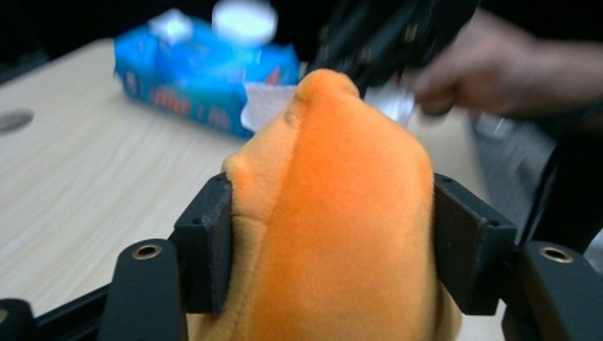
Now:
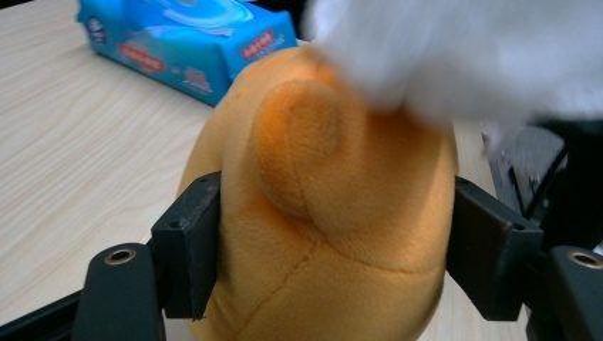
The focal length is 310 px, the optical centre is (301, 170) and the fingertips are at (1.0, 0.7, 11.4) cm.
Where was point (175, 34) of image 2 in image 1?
[199, 80]
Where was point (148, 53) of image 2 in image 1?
[176, 95]
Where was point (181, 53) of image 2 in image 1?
[204, 94]
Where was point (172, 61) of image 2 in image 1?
[197, 102]
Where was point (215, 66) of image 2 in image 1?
[234, 104]
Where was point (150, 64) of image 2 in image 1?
[178, 104]
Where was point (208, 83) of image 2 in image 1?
[228, 118]
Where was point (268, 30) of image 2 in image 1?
[277, 68]
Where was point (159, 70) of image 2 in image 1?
[186, 108]
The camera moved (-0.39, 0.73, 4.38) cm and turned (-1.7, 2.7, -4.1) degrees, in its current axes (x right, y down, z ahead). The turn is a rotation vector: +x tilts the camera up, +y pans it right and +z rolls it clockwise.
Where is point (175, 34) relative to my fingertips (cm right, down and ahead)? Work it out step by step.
Same point in image 1: (199, 80)
Lens distortion: small
With the camera's turn undone = (199, 80) rotated by (1.7, -2.7, 4.1) degrees = (189, 61)
Disparity in y = 61 − 34 = 27 px
Pixels from centre = 61 − 170 = -109 px
Depth = (focal length × move down − pixels from centre × move ahead) / disparity = (310 × 0.73 − (-109) × 4.38) / 27 = (226.3 − (-477.42)) / 27 = 703.72 / 27 = 26.1 cm
Right of the camera ≈ -10.7 cm
Down from the camera ≈ -11.5 cm
From the fingertips = (right, down, depth) − fingertips = (-10.7, -11.5, 26.1) − (1.0, 0.7, 11.4) = (-11.7, -12.2, 14.7) cm
Between the fingers? no
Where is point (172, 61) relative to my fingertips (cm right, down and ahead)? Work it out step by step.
Same point in image 1: (197, 102)
Lens distortion: small
With the camera's turn undone = (197, 102) rotated by (1.7, -2.7, 4.1) degrees = (185, 83)
Disparity in y = 83 − 61 = 22 px
Pixels from centre = 83 − 170 = -87 px
Depth = (focal length × move down − pixels from centre × move ahead) / disparity = (310 × 0.73 − (-87) × 4.38) / 22 = (226.3 − (-381.06)) / 22 = 607.36 / 22 = 27.6 cm
Right of the camera = (x − centre x) × depth / focal length = (172 − 301) × 27.6 / 310 = -11.5 cm
Down from the camera = (y − centre y) × depth / focal length = (61 − 170) × 27.6 / 310 = -9.7 cm
From the fingertips = (right, down, depth) − fingertips = (-11.5, -9.7, 27.6) − (1.0, 0.7, 11.4) = (-12.5, -10.4, 16.2) cm
Between the fingers? no
